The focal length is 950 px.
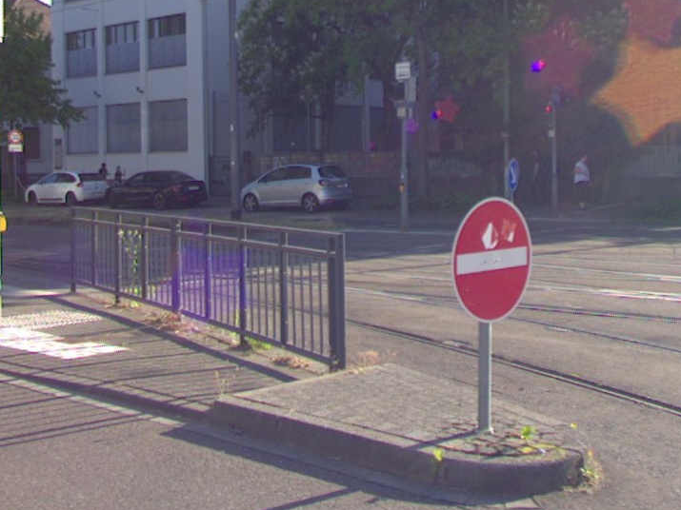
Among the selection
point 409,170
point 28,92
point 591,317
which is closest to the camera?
point 591,317

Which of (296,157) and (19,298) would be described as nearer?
(19,298)

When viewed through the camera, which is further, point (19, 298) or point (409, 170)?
point (409, 170)

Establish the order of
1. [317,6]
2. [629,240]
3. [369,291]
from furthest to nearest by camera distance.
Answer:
[317,6] > [629,240] > [369,291]

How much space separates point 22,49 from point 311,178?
59.3 feet

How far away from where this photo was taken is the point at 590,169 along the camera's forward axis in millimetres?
29763

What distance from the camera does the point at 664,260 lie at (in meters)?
14.2

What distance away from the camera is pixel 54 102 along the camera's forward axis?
43.5 metres

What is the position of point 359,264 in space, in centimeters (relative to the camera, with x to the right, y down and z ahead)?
(28, 12, 1441)

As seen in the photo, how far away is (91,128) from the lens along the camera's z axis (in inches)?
1794

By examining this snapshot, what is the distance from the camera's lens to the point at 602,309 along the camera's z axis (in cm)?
965

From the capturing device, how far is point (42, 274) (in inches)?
539

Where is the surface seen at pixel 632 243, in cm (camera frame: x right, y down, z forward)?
(514, -22, 1696)

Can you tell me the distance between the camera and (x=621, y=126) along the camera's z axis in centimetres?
2897

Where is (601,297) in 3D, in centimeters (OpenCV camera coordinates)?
(281, 43, 1042)

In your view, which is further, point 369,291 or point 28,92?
point 28,92

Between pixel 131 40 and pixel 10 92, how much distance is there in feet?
19.6

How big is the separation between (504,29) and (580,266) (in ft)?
61.7

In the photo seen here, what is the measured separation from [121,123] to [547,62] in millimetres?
20183

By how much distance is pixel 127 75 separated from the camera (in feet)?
143

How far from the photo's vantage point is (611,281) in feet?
39.4

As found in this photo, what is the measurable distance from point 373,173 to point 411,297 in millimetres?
24745

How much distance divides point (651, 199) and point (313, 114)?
80.2ft
